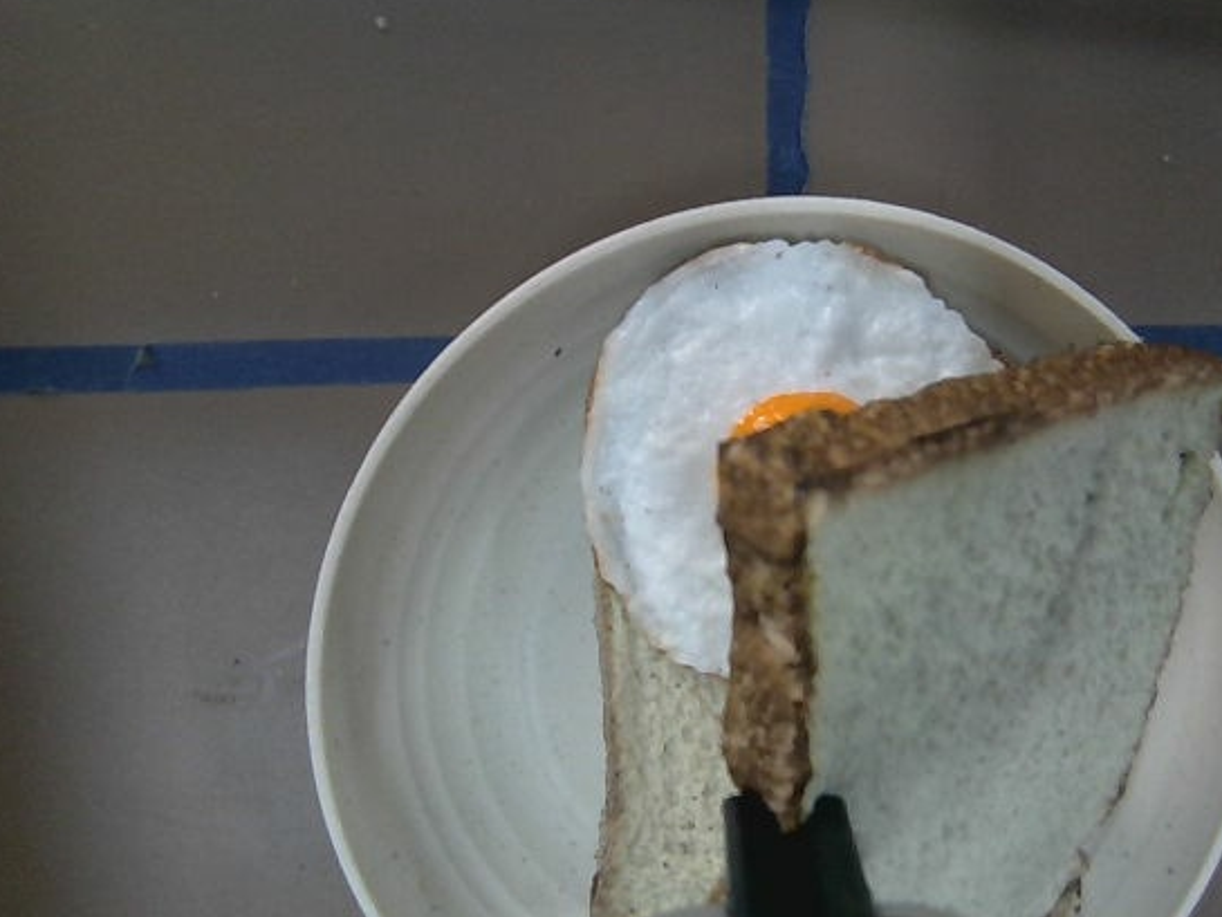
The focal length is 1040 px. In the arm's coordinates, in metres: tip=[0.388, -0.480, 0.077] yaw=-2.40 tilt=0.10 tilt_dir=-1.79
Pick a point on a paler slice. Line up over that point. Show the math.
Paler slice: at (646, 826)
Going straight down, the gripper lands at: (741, 754)
Error right in the image ≈ -0.020 m
Error up in the image ≈ -0.014 m
Image right, in the arm's axes = (cos(yaw), sin(yaw)) = (cos(-2.40), sin(-2.40)) = (-0.737, -0.675)
Image up, in the arm's axes = (-sin(yaw), cos(yaw)) = (0.675, -0.737)
Move = error right × image right + error up × image up = -0.020 × (-0.737, -0.675) + (-0.014) × (0.675, -0.737) = (0.005, 0.024) m
New position = tip + move = (0.388, -0.480) + (0.005, 0.024) = (0.393, -0.456) m
Length of the move = √(0.005² + 0.024²) = 0.025 m
Already lined up (within 0.02 m)? 0.025 ≥ 0.02, so no
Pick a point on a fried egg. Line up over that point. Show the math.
Fried egg: at (747, 373)
Going straight down, the gripper lands at: (741, 754)
Error right in the image ≈ 0.001 m
Error up in the image ≈ 0.080 m
Image right, in the arm's axes = (cos(yaw), sin(yaw)) = (cos(-2.40), sin(-2.40)) = (-0.737, -0.675)
Image up, in the arm's axes = (-sin(yaw), cos(yaw)) = (0.675, -0.737)
Move = error right × image right + error up × image up = 0.001 × (-0.737, -0.675) + 0.080 × (0.675, -0.737) = (0.053, -0.060) m
New position = tip + move = (0.388, -0.480) + (0.053, -0.060) = (0.441, -0.540) m
Length of the move = √(0.053² + (-0.060)²) = 0.080 m
Already lined up (within 0.02 m)? 0.080 ≥ 0.02, so no
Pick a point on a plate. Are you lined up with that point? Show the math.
Plate: at (413, 691)
Going straight down, the gripper lands at: (741, 754)
Error right in the image ≈ -0.069 m
Error up in the image ≈ 0.014 m
Image right, in the arm's axes = (cos(yaw), sin(yaw)) = (cos(-2.40), sin(-2.40)) = (-0.737, -0.675)
Image up, in the arm's axes = (-sin(yaw), cos(yaw)) = (0.675, -0.737)
Move = error right × image right + error up × image up = -0.069 × (-0.737, -0.675) + 0.014 × (0.675, -0.737) = (0.060, 0.036) m
New position = tip + move = (0.388, -0.480) + (0.060, 0.036) = (0.448, -0.444) m
Length of the move = √(0.060² + 0.036²) = 0.070 m
Lined up (within 0.02 m)? 0.070 ≥ 0.02, so no
